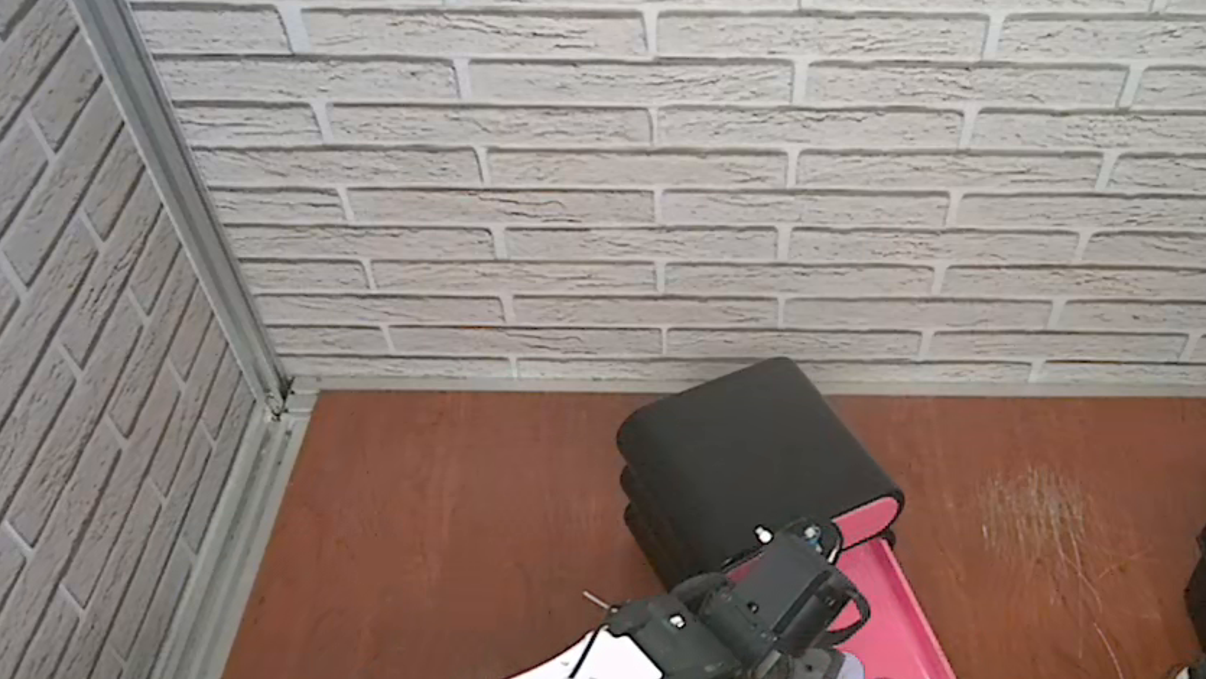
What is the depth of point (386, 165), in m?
1.044
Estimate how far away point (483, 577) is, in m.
1.066
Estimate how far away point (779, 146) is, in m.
1.029
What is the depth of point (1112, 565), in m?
1.081
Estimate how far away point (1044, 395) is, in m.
1.247
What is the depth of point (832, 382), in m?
1.250
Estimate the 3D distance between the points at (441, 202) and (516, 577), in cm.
39.5
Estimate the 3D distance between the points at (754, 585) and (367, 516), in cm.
61.1
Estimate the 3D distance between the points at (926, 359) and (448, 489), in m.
0.577
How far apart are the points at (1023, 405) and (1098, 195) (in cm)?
26.3
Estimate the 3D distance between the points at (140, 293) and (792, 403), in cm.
62.9
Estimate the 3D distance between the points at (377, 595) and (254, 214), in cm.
41.8
